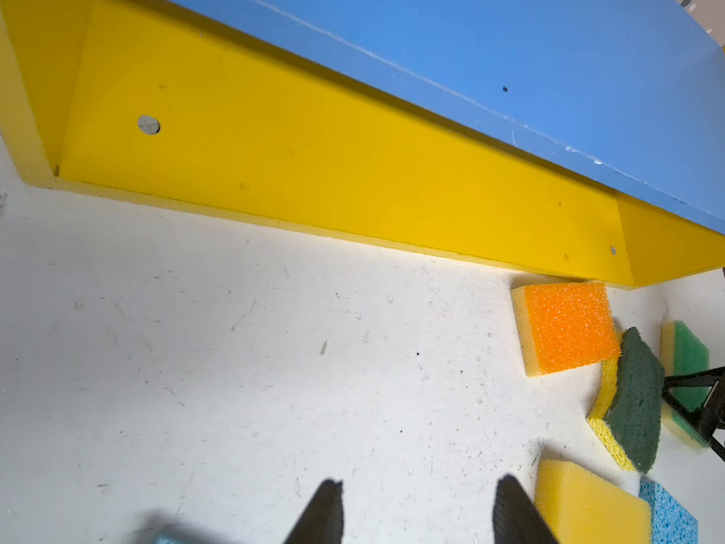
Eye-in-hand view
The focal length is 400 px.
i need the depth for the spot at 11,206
approx. 20 centimetres

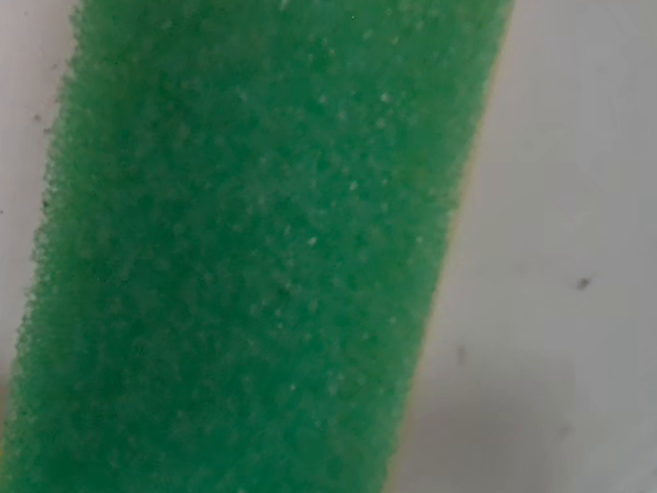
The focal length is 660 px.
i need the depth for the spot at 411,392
approx. 12 centimetres

